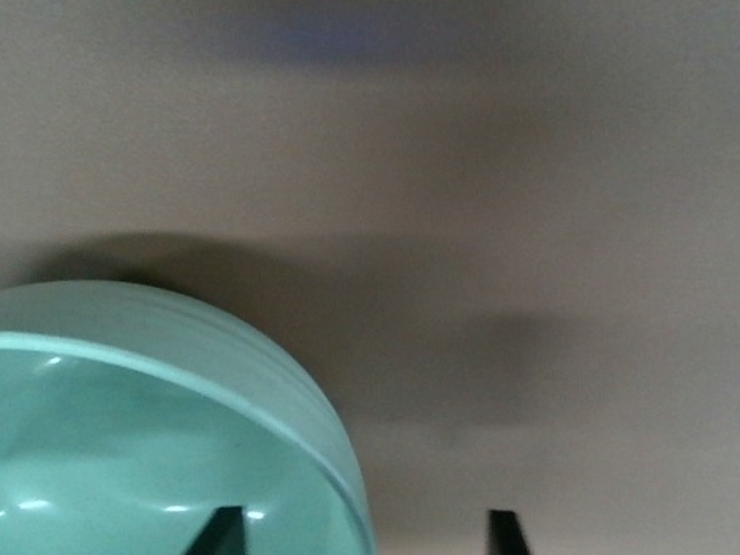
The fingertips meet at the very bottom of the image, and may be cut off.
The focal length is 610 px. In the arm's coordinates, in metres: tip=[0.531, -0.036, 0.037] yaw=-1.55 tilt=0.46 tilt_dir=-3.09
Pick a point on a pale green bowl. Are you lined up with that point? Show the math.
Pale green bowl: pixel (81, 416)
Going straight down, the gripper lands at: (370, 538)
Error right in the image ≈ -0.087 m
Error up in the image ≈ 0.015 m
Image right, in the arm's axes = (cos(yaw), sin(yaw)) = (cos(-1.55), sin(-1.55)) = (0.021, -1.000)
Image up, in the arm's axes = (-sin(yaw), cos(yaw)) = (1.000, 0.021)
Move = error right × image right + error up × image up = -0.087 × (0.021, -1.000) + 0.015 × (1.000, 0.021) = (0.013, 0.087) m
Target = tip + move = (0.531, -0.036) + (0.013, 0.087) = (0.544, 0.051) m
Distance to move = √(0.013² + 0.087²) = 0.088 m
Lined up (within 0.02 m)? 0.088 ≥ 0.02, so no
